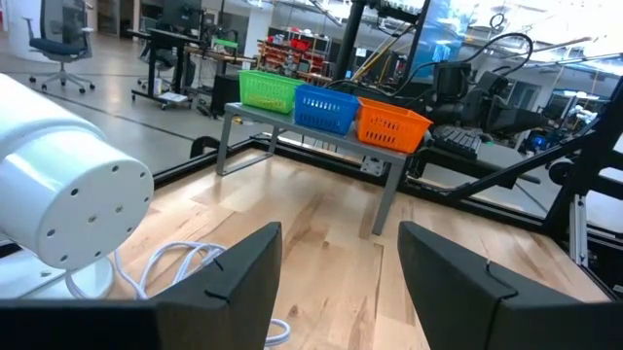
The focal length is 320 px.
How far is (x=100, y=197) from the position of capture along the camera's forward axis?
22.0 centimetres

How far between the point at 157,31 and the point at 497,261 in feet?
14.47

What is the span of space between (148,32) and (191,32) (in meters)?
0.49

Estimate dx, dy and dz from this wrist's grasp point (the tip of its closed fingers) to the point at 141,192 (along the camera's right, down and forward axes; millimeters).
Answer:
(-151, -7, 147)

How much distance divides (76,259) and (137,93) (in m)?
5.23

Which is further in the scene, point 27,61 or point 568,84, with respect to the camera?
point 27,61

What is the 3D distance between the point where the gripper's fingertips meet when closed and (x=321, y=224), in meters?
0.41

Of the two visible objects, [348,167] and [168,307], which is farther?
[348,167]

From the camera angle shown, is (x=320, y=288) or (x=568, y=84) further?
(x=568, y=84)

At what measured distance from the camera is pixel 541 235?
2.273ft

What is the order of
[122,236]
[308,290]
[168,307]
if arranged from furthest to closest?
[308,290] > [122,236] > [168,307]

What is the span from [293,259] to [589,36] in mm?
4117

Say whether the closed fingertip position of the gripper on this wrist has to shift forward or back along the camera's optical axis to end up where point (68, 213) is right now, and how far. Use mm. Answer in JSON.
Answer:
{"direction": "forward", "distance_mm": 93}

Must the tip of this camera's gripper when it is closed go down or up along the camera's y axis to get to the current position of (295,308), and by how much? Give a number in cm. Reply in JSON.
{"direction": "down", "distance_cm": 11.7}

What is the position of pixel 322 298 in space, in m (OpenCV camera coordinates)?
(0.010, 0.134, 0.348)

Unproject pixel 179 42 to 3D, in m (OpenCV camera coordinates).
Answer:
(-1.688, -1.707, 3.928)

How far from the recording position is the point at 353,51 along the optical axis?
126.7 centimetres

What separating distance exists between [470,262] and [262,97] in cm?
54.0

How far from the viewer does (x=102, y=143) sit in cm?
23.8

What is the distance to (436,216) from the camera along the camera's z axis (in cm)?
65.8

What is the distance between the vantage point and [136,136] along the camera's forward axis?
3224mm

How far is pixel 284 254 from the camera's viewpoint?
411 millimetres

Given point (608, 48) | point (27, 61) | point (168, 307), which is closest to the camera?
point (168, 307)

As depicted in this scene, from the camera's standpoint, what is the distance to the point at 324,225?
0.51 metres

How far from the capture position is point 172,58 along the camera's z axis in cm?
435.1

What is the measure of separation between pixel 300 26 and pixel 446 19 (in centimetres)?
350.8

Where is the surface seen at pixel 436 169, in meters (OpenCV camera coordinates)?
(0.431, -0.030, 1.108)
